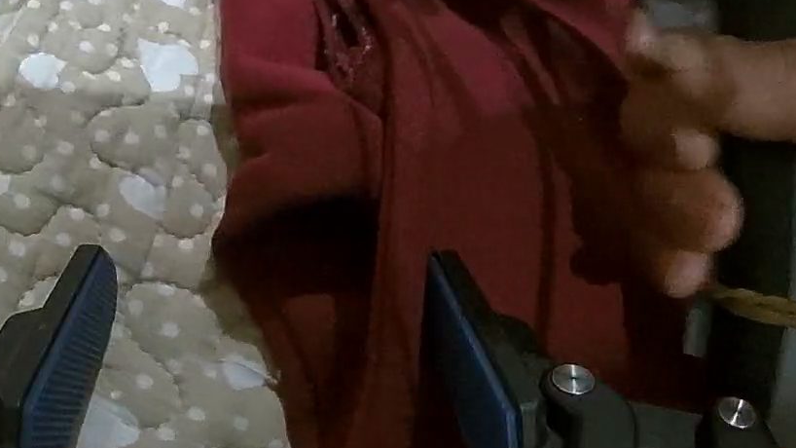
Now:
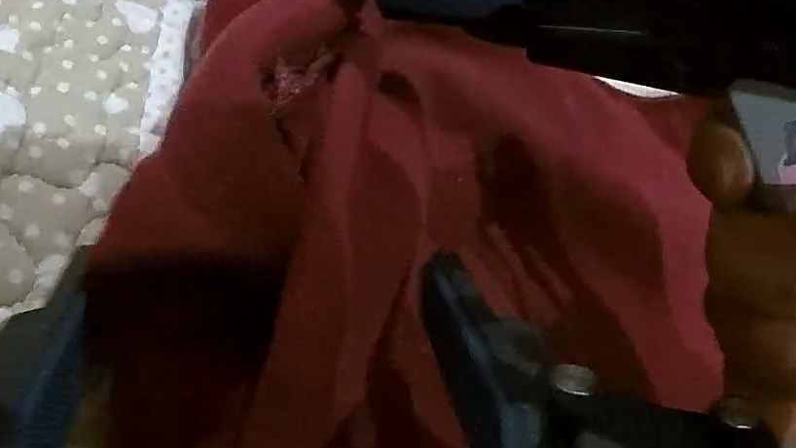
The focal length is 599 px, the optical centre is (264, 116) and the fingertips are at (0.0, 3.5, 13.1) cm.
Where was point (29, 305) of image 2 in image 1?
[205, 239]
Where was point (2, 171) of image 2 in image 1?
[180, 116]
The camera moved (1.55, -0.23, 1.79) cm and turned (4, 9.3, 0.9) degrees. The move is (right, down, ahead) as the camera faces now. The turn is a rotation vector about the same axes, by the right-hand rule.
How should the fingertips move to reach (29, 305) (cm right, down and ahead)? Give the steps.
Match in image 1: (205, 239)
Lens distortion: too large to triangulate
Depth by eye ≈ 11.5 cm
Right of the camera ≈ -5.0 cm
Down from the camera ≈ 4.0 cm
From the fingertips = (right, down, depth) - fingertips = (-5.0, 4.0, 11.5) - (0.0, 3.5, 13.1) = (-5.0, 0.5, -1.6) cm
Between the fingers? maybe
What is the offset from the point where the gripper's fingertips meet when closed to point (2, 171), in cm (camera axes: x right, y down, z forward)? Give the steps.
Match in image 1: (180, 116)
Lens distortion: too large to triangulate
Depth by eye ≈ 13.1 cm
Right of the camera ≈ -6.2 cm
Down from the camera ≈ 1.3 cm
From the fingertips = (right, down, depth) - fingertips = (-6.2, 1.3, 13.1) - (0.0, 3.5, 13.1) = (-6.2, -2.2, 0.0) cm
Between the fingers? no
